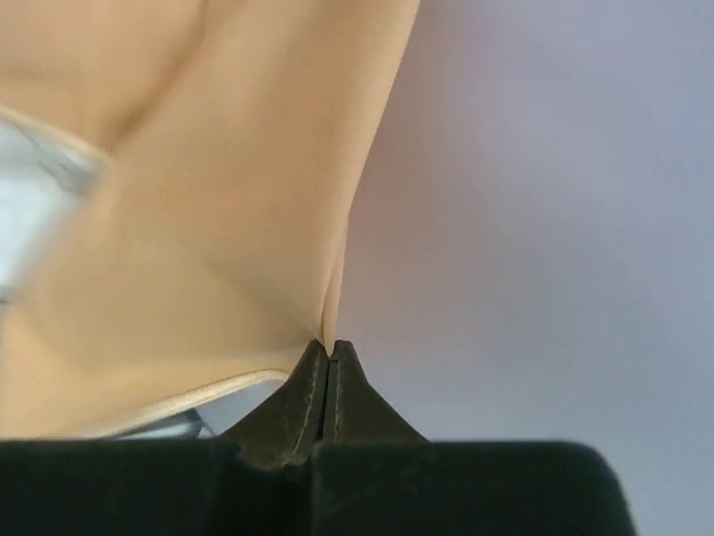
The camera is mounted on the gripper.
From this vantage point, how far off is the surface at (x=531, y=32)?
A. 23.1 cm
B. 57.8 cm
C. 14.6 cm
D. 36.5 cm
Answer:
C.
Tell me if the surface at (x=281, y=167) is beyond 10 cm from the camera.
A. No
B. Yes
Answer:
B.
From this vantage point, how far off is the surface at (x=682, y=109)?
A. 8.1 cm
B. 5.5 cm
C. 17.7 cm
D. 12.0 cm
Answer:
D.
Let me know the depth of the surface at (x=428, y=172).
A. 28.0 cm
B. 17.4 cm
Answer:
B.
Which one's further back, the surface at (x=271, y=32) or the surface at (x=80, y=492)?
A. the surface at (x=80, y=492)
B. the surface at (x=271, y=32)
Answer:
B.
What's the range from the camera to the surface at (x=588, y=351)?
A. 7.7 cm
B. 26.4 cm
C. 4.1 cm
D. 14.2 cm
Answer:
D.
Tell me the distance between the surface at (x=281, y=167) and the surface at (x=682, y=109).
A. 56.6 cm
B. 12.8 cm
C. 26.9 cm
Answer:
B.
